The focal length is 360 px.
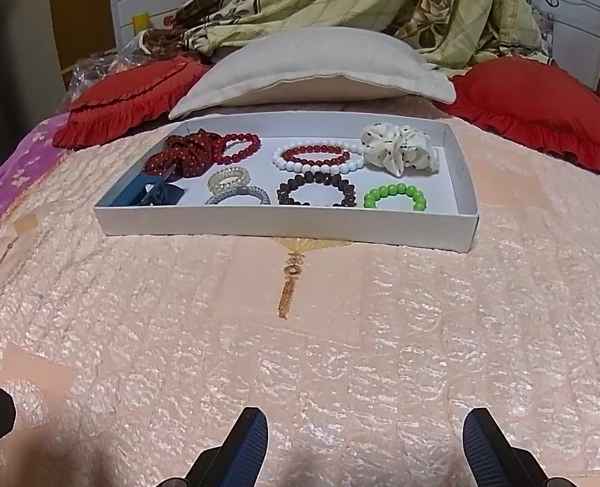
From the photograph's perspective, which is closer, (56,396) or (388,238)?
(56,396)

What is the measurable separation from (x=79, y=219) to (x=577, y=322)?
1.569 ft

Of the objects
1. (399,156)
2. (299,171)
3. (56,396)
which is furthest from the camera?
(299,171)

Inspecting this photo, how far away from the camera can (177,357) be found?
206mm

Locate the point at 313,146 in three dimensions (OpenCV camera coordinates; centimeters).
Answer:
(1.2, -11.0, 40.0)

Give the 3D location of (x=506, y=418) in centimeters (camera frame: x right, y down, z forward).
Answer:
(10.7, 8.8, 15.2)

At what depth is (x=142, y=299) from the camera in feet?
0.815

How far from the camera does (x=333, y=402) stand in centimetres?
17.3

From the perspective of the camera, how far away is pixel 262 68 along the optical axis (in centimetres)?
50.5

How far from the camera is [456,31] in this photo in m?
0.846

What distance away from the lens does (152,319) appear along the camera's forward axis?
0.232m

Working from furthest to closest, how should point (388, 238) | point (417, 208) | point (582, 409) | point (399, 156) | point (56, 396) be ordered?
point (399, 156)
point (417, 208)
point (388, 238)
point (56, 396)
point (582, 409)

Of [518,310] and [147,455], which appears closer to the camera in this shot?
[147,455]

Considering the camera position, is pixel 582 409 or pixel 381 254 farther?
pixel 381 254

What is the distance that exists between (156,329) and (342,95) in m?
0.420

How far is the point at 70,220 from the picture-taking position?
0.363 m

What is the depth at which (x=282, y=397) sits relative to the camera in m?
0.179

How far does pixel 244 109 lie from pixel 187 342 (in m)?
0.445

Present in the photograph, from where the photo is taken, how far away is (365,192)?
12.79 inches

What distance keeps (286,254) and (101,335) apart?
14.9cm

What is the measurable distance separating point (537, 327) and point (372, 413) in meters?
0.127

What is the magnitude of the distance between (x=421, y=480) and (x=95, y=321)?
24.0 cm

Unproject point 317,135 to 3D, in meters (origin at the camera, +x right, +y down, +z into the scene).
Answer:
(0.018, -0.134, 0.435)
